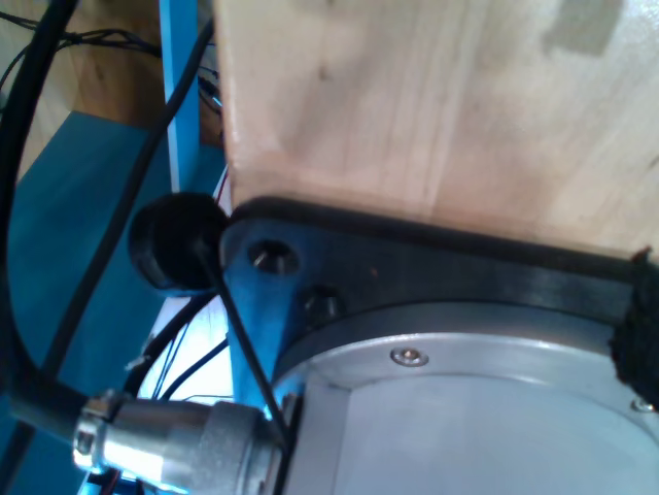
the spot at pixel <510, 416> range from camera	131 millimeters
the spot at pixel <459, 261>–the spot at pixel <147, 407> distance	85 millimeters
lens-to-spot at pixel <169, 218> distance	142 millimeters
